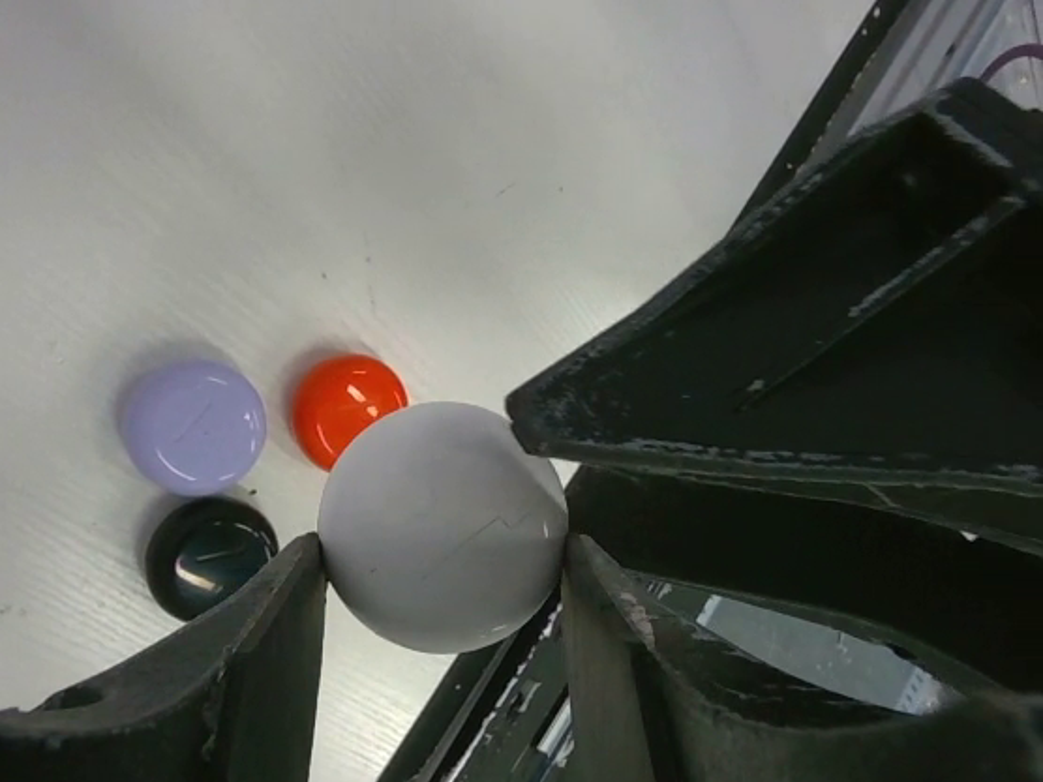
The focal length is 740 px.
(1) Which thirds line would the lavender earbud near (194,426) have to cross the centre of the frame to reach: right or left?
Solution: right
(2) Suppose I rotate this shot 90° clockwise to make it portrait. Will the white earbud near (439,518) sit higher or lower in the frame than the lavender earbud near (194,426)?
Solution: lower
